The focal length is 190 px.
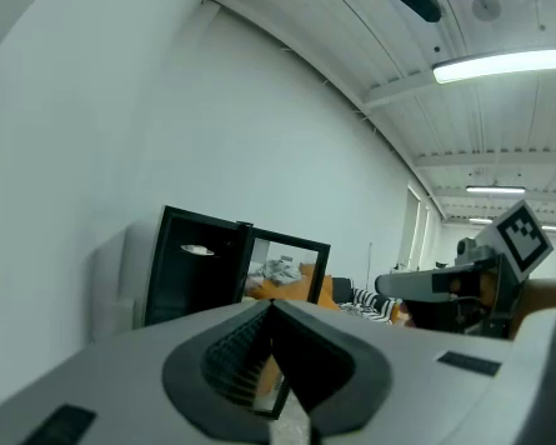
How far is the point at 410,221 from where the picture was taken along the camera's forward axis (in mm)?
3340

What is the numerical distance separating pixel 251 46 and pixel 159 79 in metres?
0.876

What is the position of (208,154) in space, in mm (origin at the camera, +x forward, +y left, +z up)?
(1178, 474, 459)

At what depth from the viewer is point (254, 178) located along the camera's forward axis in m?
1.398

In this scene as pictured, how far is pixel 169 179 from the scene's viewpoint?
1051 mm

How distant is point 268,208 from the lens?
1495mm

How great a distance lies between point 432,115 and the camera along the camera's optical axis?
182.4 cm

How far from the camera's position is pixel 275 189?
151.6 centimetres

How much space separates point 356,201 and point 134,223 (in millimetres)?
2197

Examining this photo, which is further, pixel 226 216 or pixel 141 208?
pixel 226 216

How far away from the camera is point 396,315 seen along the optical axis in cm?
176.6

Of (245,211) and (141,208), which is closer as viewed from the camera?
(141,208)

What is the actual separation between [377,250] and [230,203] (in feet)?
7.560

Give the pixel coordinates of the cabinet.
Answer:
(200, 270)

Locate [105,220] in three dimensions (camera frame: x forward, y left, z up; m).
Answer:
(0.835, 0.965, -0.004)

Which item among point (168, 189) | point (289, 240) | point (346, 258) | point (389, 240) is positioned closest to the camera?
point (289, 240)

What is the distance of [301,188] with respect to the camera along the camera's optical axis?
5.482 feet

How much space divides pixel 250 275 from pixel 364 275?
2.143 m
